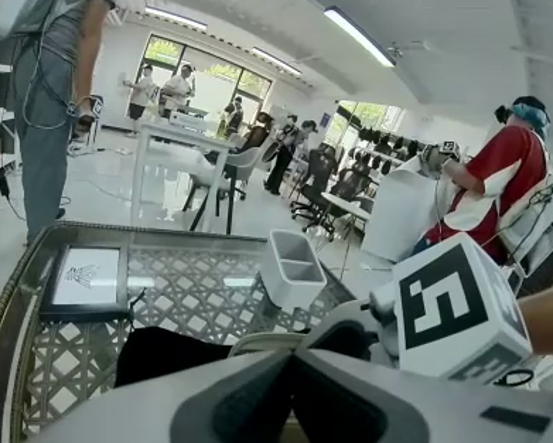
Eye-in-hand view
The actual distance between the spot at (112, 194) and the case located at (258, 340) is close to 7.6 feet.
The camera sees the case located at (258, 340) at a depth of 0.7 feet.
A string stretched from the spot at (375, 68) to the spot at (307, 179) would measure 7.3 feet.
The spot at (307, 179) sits 10.3 feet from the camera.
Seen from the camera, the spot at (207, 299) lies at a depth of 1.1 feet.
